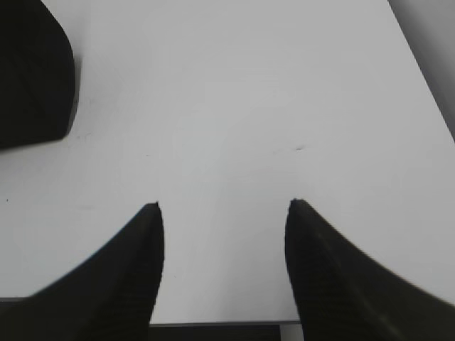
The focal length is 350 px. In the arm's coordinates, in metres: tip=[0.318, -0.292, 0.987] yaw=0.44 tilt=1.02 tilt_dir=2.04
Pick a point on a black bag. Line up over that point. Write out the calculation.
Black bag: pixel (37, 60)
Where the gripper would land: (232, 326)
Error right in the picture ~ -0.201 m
Error up in the picture ~ 0.250 m
Picture right, in the arm's axes = (cos(yaw), sin(yaw)) = (cos(0.44), sin(0.44)) = (0.905, 0.426)
Picture up, in the arm's axes = (-sin(yaw), cos(yaw)) = (-0.426, 0.905)
Move = error right * picture right + error up * picture up = -0.201 * (0.905, 0.426) + 0.250 * (-0.426, 0.905) = (-0.288, 0.141) m
New position = tip + move = (0.318, -0.292) + (-0.288, 0.141) = (0.030, -0.151) m
Length of the move = sqrt((-0.288)**2 + 0.141**2) = 0.321 m
Lined up before the move (within 0.02 m)? 0.321 >= 0.02, so no
